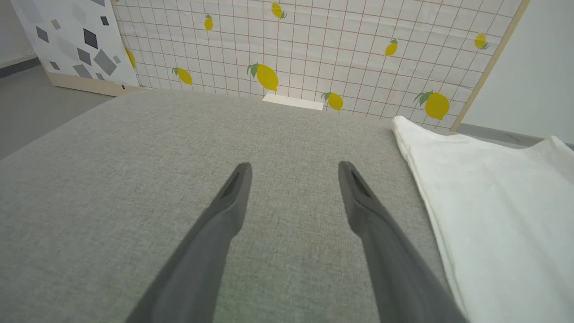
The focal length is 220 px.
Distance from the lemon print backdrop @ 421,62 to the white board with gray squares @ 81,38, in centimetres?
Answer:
127.7 cm
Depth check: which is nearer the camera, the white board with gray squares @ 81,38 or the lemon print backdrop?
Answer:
The lemon print backdrop
